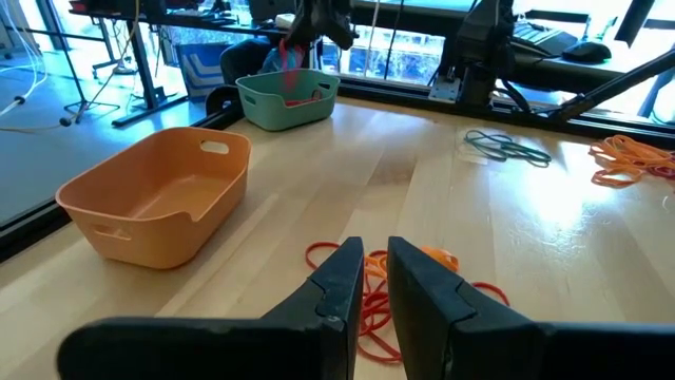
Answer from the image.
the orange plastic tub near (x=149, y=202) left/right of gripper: left
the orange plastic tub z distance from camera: 33.6 centimeters
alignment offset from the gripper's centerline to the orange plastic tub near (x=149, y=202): 20.0 centimeters left, then 6.7 centimeters down
